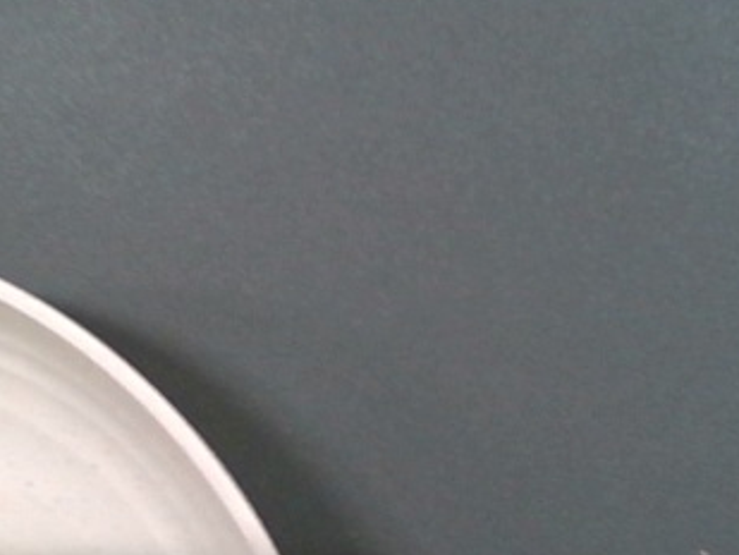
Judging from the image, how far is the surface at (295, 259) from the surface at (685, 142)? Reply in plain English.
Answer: Around 67 millimeters.
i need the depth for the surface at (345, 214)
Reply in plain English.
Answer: Close to 162 millimeters.
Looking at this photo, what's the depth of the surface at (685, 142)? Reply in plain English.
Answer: It's roughly 156 millimeters from the lens.
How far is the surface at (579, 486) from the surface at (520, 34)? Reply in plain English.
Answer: I get 76 millimeters.
